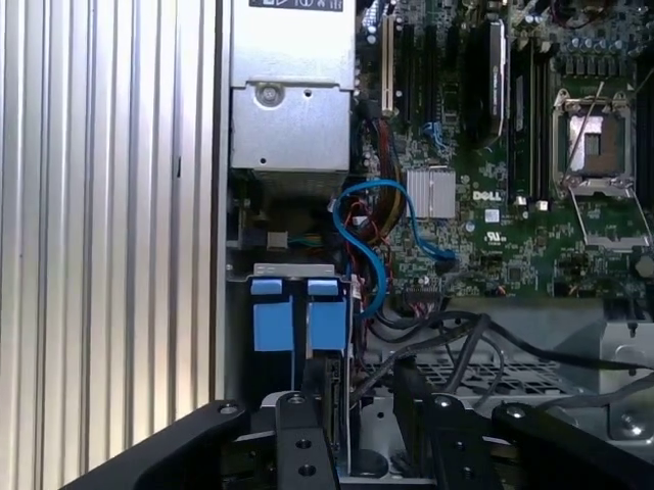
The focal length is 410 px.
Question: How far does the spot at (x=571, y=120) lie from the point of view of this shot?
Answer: 37.2 cm.

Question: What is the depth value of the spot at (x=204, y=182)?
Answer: 37.0 cm.

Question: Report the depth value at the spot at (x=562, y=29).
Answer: 36.9 cm.

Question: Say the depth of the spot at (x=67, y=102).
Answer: 36.1 cm.

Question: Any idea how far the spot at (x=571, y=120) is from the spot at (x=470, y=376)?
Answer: 25.3 cm.

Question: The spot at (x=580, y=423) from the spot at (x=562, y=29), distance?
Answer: 34.1 cm.

